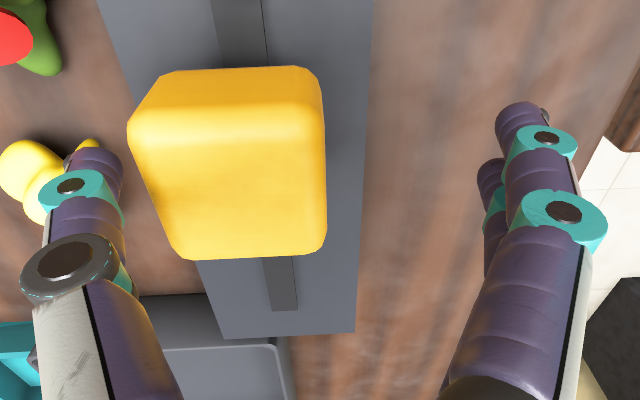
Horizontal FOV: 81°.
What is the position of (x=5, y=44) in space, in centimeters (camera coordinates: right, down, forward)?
(-12.0, -5.9, 14.4)

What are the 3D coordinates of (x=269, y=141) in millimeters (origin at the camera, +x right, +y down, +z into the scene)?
(-13, -15, 94)

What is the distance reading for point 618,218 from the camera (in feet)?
4.65

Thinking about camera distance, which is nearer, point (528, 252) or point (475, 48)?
point (528, 252)

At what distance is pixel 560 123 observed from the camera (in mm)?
216

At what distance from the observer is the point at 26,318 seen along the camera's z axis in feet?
1.05

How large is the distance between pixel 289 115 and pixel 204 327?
23.1cm

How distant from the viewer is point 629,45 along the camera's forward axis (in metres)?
0.19

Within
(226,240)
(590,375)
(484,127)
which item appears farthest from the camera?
(590,375)

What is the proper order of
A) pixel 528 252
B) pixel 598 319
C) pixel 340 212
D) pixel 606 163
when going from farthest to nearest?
pixel 598 319 → pixel 606 163 → pixel 340 212 → pixel 528 252

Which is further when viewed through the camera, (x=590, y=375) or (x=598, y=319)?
(x=590, y=375)

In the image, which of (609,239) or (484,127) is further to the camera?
(609,239)

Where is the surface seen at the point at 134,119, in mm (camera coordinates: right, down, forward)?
(-46, -20, 94)

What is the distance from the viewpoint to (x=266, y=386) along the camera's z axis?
0.41 meters

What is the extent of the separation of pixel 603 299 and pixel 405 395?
5.949 ft

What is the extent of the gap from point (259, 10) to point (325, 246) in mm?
119

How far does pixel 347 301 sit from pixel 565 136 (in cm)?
16.9

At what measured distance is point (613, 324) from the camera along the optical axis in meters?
1.72

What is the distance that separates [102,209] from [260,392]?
38.9 centimetres

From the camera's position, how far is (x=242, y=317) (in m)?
0.24

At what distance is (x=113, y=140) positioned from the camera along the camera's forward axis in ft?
0.69

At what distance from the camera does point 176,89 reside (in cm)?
10.2

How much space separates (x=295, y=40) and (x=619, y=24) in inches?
6.43
